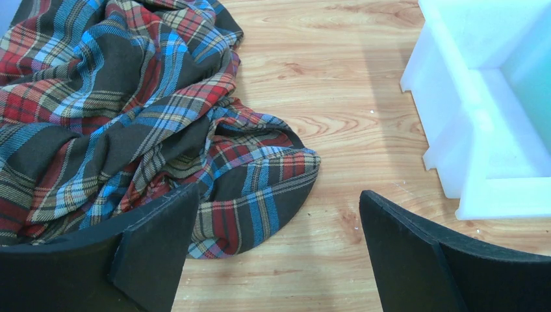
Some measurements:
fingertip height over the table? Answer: The tips are 80 mm up.
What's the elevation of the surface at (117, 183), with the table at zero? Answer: It's 58 mm up.
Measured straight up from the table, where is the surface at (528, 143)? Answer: Its height is 0 mm.
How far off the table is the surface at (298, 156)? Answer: It's 29 mm up.
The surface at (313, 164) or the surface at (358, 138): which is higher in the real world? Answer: It's the surface at (313, 164).
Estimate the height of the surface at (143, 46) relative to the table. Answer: Its height is 72 mm.
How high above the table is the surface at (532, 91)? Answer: Its height is 19 mm.
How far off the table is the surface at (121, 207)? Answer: Its height is 46 mm.
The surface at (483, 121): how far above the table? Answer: It's 78 mm up.
